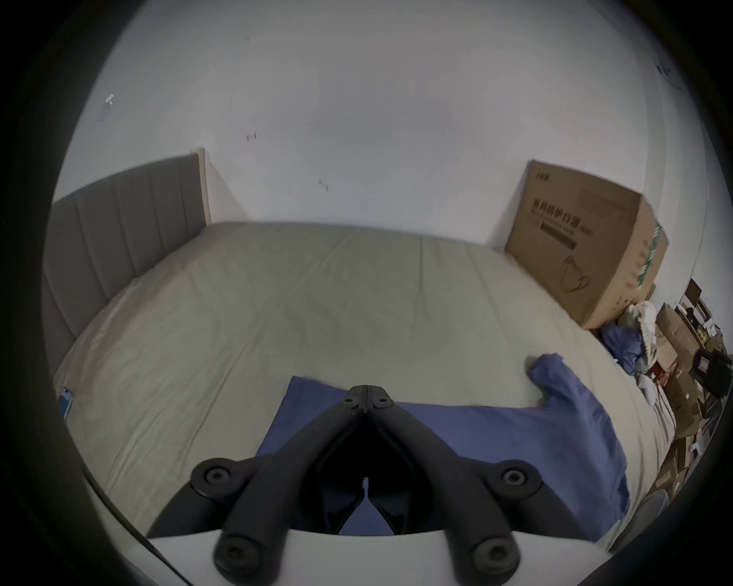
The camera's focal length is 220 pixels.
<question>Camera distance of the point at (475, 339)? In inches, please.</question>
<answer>15.9 inches</answer>
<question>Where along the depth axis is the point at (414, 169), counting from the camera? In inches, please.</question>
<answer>31.0 inches</answer>
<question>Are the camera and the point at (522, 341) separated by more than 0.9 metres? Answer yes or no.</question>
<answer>no</answer>
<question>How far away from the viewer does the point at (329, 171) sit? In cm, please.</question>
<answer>79.0 centimetres</answer>
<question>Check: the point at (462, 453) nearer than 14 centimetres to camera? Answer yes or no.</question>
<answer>no</answer>
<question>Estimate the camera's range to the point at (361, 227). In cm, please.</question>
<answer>88.3 centimetres</answer>
